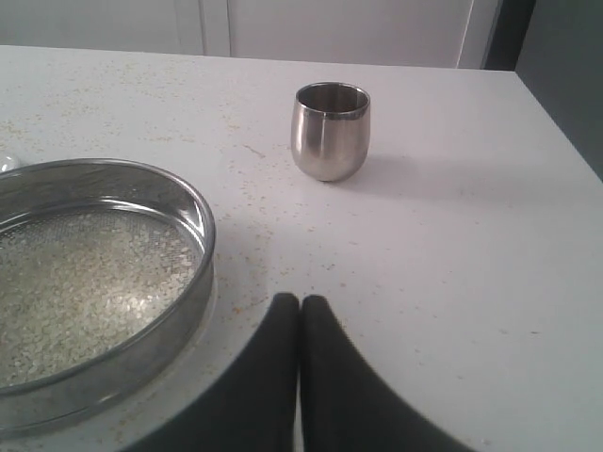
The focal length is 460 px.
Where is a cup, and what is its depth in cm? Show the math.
Location: (340, 134)
Endpoints: (330, 82), (330, 181)
Size in pixels = 181 − 82 = 99 px
Actual size ≈ 9.3 cm
Distance = focal length × actual size / size in pixels = 460 × 9.3 / 99 = 43.2 cm
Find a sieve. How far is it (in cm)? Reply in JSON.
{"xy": [107, 240], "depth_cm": 36.4}
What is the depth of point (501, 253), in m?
0.372
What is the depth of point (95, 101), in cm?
57.0
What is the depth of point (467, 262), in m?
0.365
